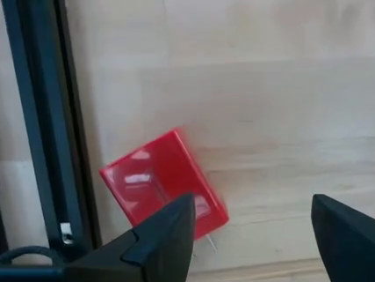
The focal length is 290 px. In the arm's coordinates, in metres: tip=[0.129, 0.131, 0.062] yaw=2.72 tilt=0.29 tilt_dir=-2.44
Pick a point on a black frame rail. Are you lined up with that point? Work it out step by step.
Black frame rail: pixel (32, 132)
Spot straight below the gripper: (228, 181)
Offset right in the picture ≈ -0.108 m
Offset up in the picture ≈ 0.031 m
Picture right, in the arm's axes = (cos(yaw), sin(yaw)) = (cos(2.72), sin(2.72)) = (-0.912, 0.409)
Picture up, in the arm's axes = (-sin(yaw), cos(yaw)) = (-0.409, -0.912)
Move = offset right * picture right + offset up * picture up = -0.108 * (-0.912, 0.409) + 0.031 * (-0.409, -0.912) = (0.086, -0.072) m
Goal = tip + move = (0.129, 0.131) + (0.086, -0.072) = (0.215, 0.059) m
Length of the move = sqrt(0.086^2 + (-0.072)^2) = 0.112 m
Lined up (within 0.02 m)? 0.112 >= 0.02, so no
